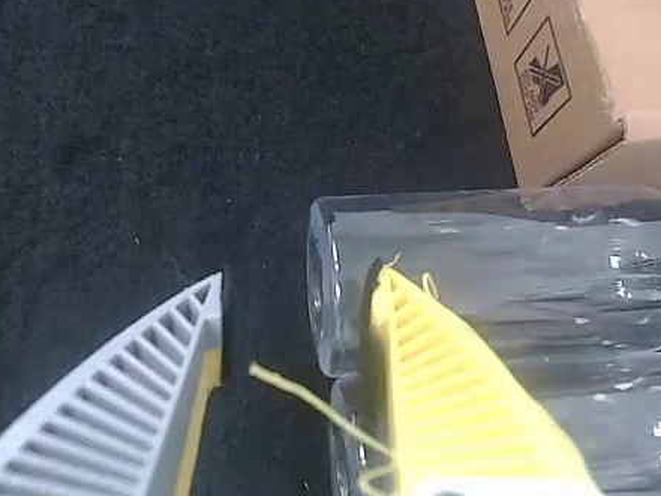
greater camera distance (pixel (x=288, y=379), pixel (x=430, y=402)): Pixel (x=288, y=379).
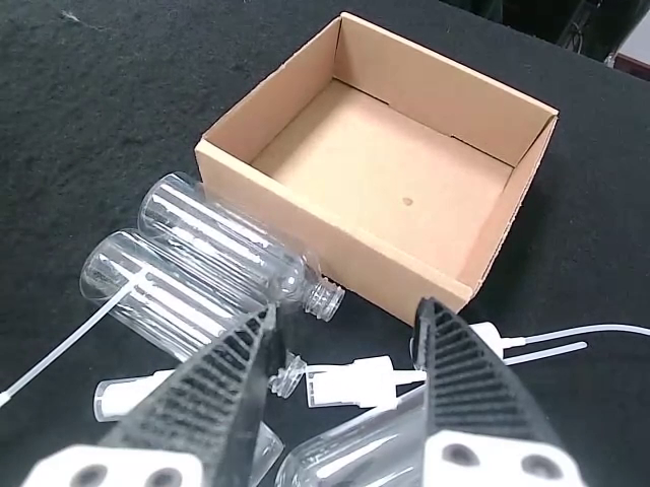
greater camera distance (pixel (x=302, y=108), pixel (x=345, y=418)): Pixel (x=302, y=108).
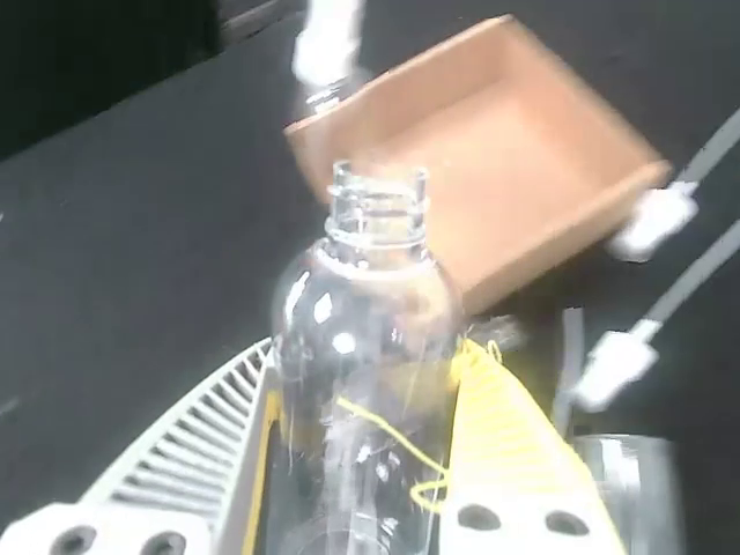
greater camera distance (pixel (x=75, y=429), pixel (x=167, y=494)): Pixel (x=75, y=429).
